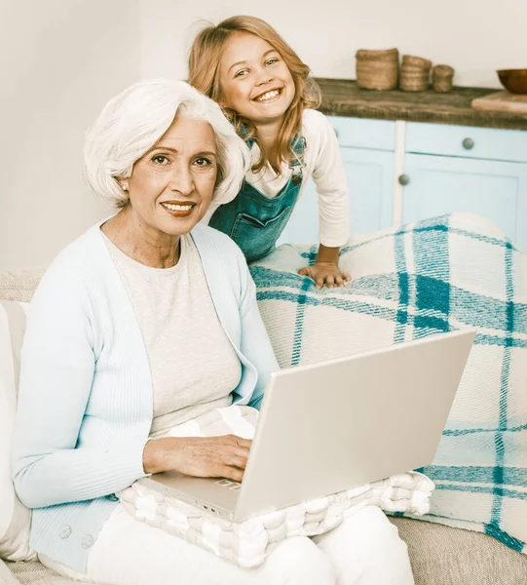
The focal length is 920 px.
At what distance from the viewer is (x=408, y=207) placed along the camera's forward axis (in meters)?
3.38

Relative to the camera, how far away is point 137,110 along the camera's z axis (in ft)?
4.81

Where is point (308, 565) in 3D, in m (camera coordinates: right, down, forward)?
(0.06, 0.37, 1.26)

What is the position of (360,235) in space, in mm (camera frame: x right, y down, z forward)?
(243, -142, 2289)

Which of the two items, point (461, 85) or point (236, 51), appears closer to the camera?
point (236, 51)

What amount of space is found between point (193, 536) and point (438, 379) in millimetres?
414

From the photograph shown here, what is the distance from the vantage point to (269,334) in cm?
195

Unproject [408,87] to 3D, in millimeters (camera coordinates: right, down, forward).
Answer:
(556, -786, 3516)

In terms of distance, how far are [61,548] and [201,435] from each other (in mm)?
287

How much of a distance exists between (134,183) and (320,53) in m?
2.48

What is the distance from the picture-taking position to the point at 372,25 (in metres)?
3.72

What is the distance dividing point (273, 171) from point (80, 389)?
84 centimetres

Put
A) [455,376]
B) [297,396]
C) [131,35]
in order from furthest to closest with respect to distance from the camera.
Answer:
[131,35]
[455,376]
[297,396]

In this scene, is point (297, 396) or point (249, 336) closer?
point (297, 396)

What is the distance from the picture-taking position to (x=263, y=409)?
1118 mm

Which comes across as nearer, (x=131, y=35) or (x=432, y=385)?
(x=432, y=385)

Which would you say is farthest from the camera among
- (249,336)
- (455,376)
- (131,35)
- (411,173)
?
(131,35)

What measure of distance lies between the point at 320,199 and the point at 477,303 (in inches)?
20.7

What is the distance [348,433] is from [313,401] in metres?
0.12

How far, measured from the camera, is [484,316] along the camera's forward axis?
6.37 ft

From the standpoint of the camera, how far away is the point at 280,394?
111 centimetres

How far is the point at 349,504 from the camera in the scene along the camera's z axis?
1364mm

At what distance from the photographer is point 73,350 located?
4.58 feet
